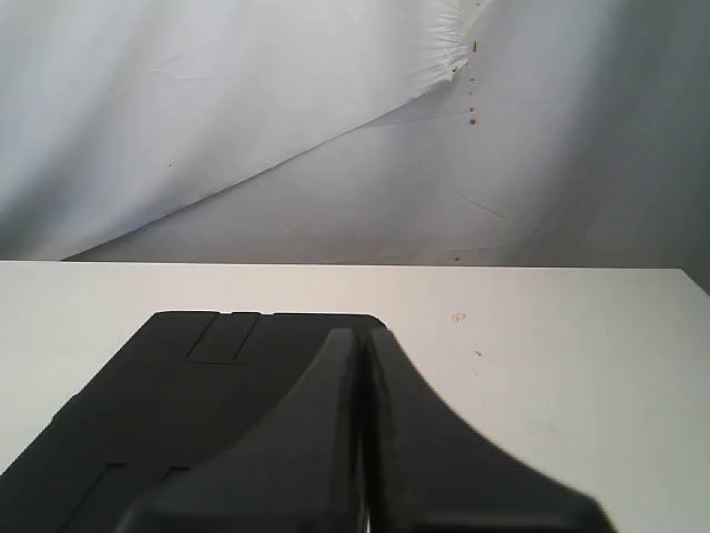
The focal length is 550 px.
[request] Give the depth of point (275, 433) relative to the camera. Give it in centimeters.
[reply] 7.4 cm.
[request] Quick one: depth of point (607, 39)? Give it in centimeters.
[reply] 86.9 cm.
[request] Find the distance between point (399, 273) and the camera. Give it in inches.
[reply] 27.4 in.
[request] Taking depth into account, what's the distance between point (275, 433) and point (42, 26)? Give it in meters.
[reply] 1.079 m.
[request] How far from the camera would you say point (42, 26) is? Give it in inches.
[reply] 36.8 in.
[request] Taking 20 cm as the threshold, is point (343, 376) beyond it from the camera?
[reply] No.
